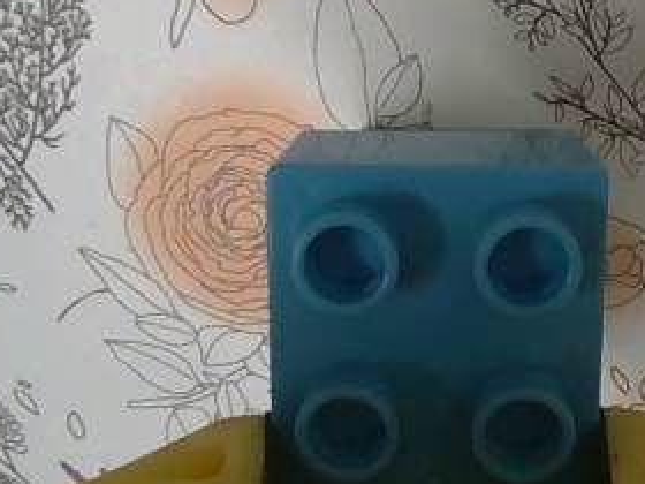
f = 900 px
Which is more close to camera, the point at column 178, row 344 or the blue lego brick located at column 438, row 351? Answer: The blue lego brick located at column 438, row 351.
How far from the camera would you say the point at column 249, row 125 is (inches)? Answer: 5.8 in.
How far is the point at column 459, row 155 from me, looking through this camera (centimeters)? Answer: 9.0 cm.
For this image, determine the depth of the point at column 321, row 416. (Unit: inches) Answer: 3.5 in.
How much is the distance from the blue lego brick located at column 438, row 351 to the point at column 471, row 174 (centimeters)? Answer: 1.7 cm.
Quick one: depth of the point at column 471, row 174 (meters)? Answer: 0.083 m.
